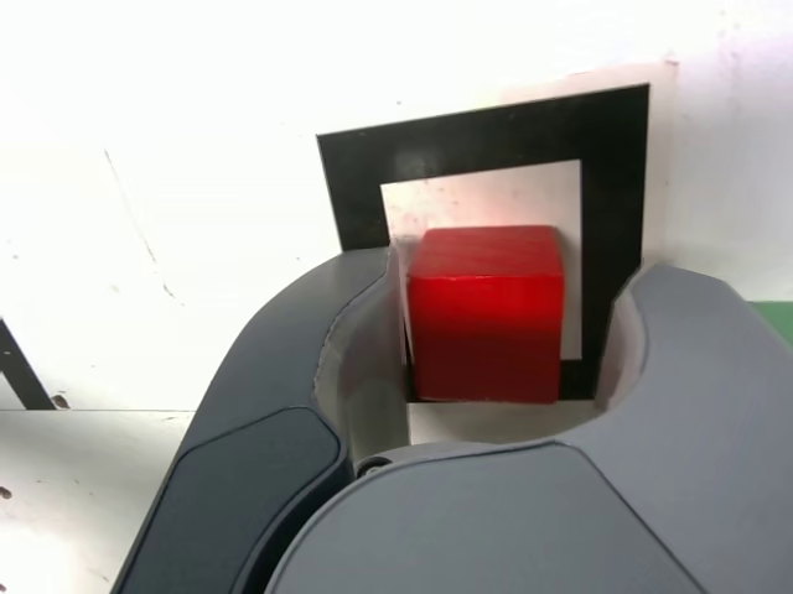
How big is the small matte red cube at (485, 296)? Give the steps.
Actual span ≈ 5.3 cm
Opposite edges: (485, 228), (485, 400)
Span in the image = 400 - 228 = 172 px
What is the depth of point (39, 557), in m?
0.315
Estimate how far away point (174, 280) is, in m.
0.192
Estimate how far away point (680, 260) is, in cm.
15.0
